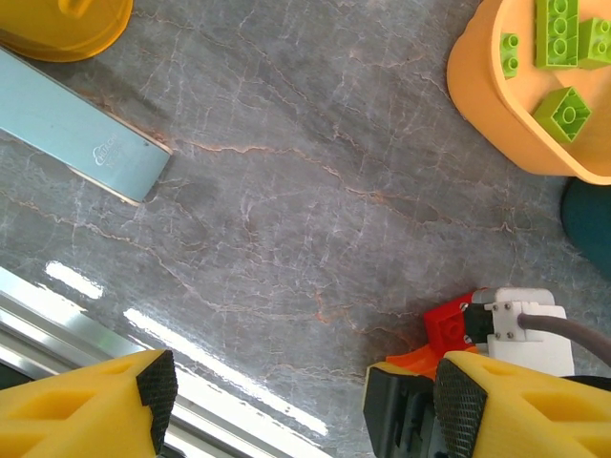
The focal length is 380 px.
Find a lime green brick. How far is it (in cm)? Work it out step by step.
Position in the image: (563, 114)
Edge pixels: (546, 95), (580, 130)
Span in the image = √((580 - 546)² + (130 - 95)²) = 49 px
Physical span ≈ 3.9 cm
Distance from the camera = focal length × physical span / span in the image = 380 × 3.9 / 49 = 30.2 cm
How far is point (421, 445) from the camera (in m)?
0.21
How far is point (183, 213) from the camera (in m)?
0.25
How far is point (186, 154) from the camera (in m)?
0.25
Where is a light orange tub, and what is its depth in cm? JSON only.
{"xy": [497, 104], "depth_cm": 24.5}
